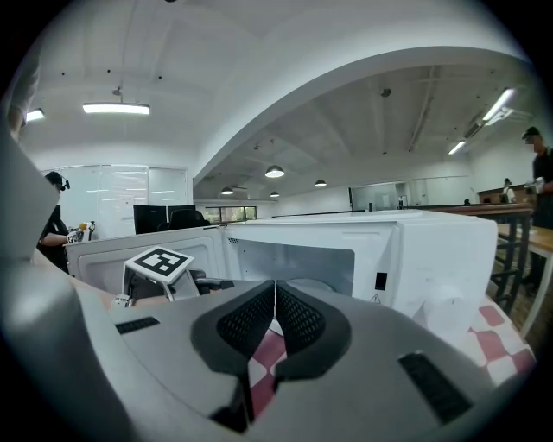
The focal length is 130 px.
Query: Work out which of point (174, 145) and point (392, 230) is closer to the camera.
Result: It looks like point (392, 230) is nearer.
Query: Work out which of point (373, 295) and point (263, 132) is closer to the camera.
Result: It looks like point (373, 295) is nearer.
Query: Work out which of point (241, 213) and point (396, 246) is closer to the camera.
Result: It looks like point (396, 246) is nearer.
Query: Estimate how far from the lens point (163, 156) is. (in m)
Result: It's roughly 2.35 m from the lens.
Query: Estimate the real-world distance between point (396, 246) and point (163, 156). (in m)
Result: It comes to 3.92 m.
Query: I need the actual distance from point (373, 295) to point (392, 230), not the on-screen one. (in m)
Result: approx 0.08 m
